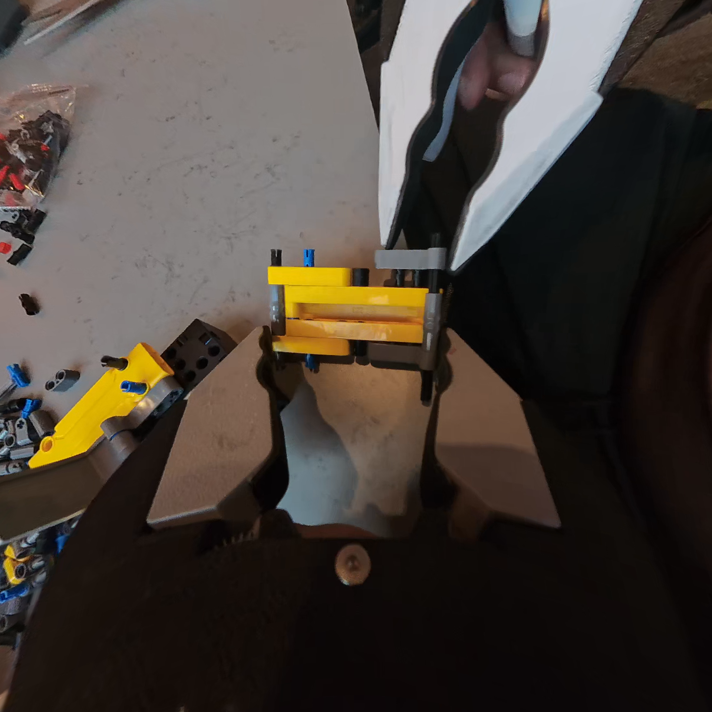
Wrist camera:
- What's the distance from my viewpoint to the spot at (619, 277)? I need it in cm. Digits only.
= 21.4
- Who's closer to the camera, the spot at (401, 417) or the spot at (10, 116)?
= spot at (401, 417)
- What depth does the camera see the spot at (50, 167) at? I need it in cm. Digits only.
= 21.1
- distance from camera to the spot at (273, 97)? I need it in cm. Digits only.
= 19.5
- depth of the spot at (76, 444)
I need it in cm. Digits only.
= 13.1
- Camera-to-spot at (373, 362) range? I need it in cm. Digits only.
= 14.7
